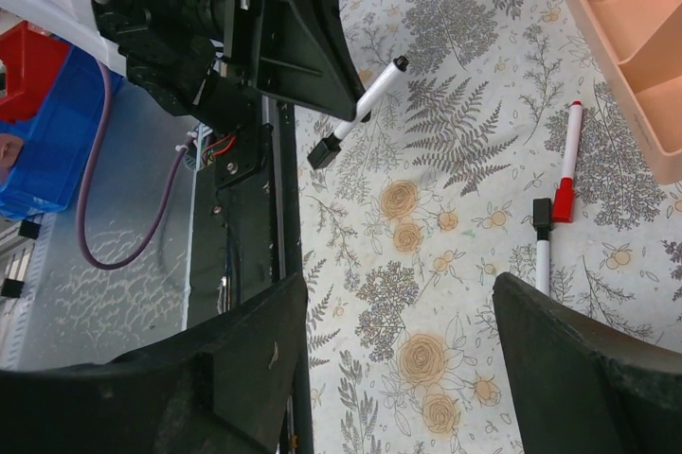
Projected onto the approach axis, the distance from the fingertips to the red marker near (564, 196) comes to thirteen centimetres.
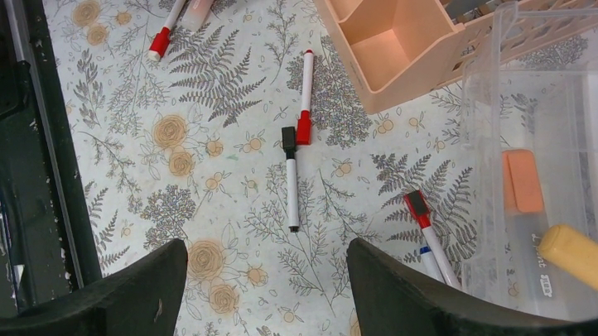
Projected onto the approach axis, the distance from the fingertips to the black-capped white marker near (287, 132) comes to twenty centimetres.
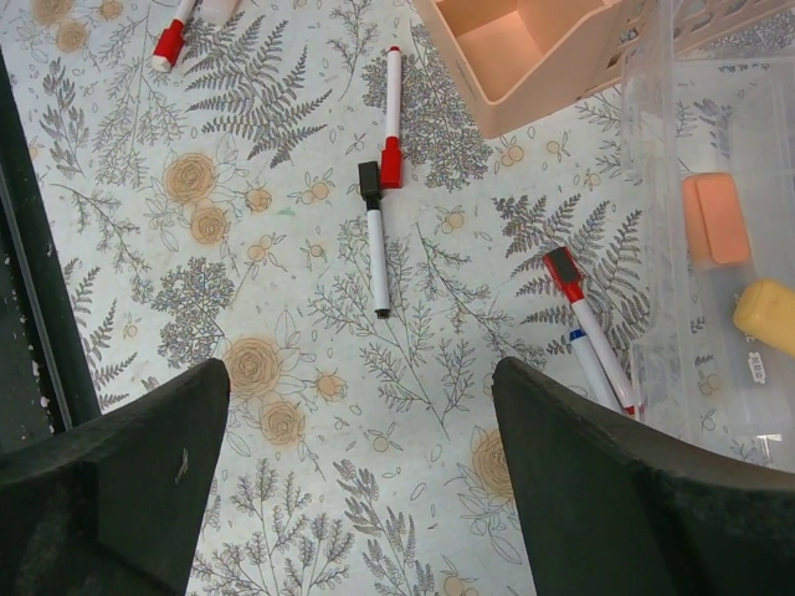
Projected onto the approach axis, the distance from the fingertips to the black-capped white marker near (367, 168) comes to twenty-one centimetres.
